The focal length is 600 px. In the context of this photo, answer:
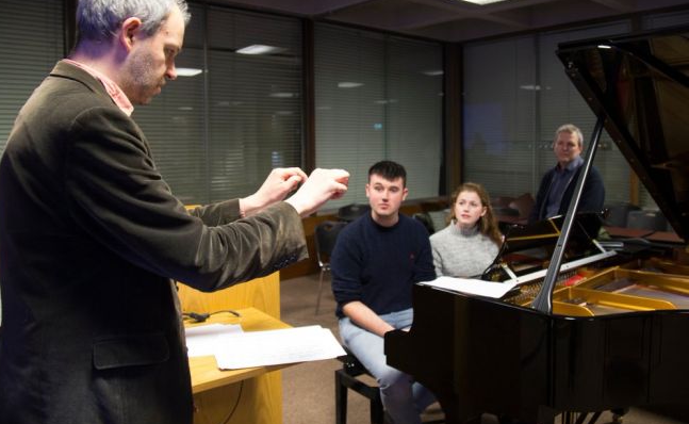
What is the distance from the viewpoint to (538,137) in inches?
260

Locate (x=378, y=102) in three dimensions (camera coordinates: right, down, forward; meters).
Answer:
(0.38, -1.22, 6.64)

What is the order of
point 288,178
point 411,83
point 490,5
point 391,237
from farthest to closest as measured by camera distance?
point 411,83
point 490,5
point 391,237
point 288,178

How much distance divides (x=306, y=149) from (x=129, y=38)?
4.98 metres

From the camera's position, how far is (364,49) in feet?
21.3

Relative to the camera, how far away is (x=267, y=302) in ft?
7.12

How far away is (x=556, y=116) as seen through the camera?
6.43 meters

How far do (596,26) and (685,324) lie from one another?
500cm

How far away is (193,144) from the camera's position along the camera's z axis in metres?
5.30

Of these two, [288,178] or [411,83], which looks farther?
[411,83]

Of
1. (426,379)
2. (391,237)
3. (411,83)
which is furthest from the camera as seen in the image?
(411,83)

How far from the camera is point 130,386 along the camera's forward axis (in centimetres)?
107

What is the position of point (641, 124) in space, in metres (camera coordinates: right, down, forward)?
(1.05, -0.31, 2.09)

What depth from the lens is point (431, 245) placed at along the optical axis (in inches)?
117

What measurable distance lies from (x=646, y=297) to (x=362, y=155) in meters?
4.52

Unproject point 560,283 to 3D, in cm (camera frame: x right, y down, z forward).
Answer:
(87, 29, 240)

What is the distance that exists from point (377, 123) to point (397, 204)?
4088mm

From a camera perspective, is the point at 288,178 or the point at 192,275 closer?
the point at 192,275

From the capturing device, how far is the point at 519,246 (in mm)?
2297

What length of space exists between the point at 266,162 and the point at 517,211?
242 cm

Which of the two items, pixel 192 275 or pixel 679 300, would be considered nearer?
pixel 192 275

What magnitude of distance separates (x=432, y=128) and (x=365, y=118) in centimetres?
109

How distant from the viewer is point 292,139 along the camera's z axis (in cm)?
600
